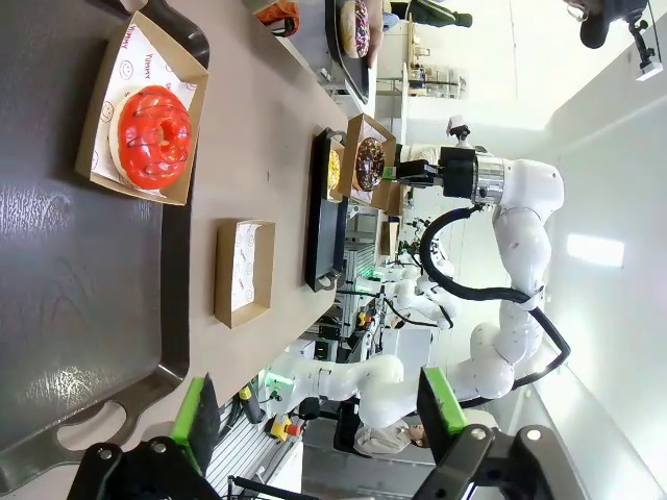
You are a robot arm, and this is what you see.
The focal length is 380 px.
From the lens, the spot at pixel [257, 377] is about 101.5cm away.
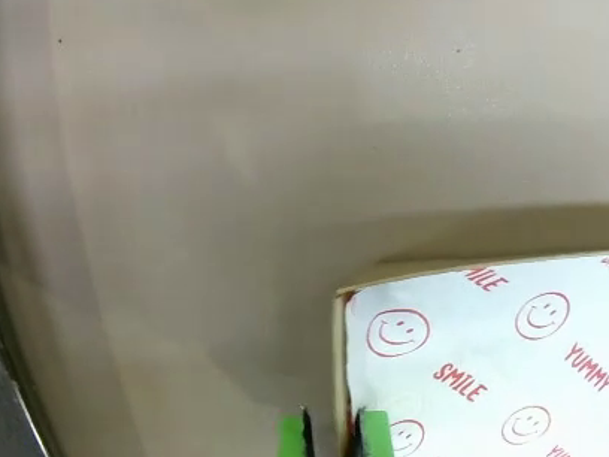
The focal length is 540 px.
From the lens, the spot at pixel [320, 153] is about 14.3cm away.
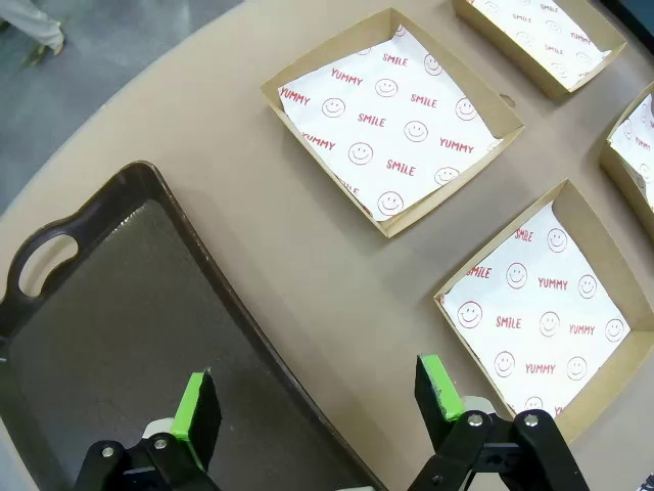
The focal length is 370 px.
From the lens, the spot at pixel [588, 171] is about 24.6cm away.
